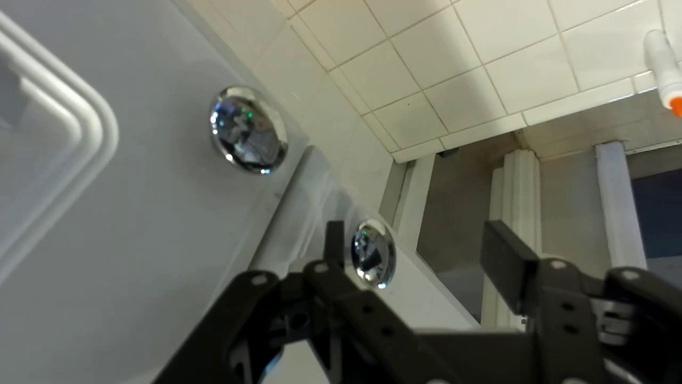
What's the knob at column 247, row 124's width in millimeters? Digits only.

32

